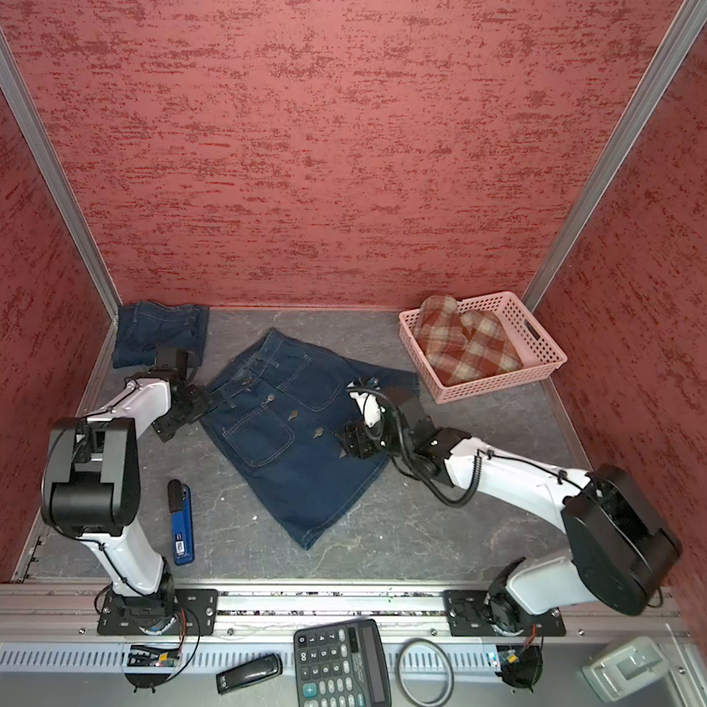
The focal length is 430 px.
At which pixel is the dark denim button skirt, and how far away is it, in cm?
(137, 320), 113.5 cm
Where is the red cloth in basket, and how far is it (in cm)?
(448, 339), 107.0 cm
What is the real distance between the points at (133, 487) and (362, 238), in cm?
80.8
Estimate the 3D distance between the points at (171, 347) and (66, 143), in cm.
51.6
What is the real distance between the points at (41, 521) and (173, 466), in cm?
29.3
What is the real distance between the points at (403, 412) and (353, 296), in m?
0.631
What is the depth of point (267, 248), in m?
1.106
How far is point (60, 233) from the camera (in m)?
1.001
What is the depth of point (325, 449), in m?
0.952
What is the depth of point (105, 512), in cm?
48.2
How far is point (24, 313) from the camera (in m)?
0.864
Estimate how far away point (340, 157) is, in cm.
91.7
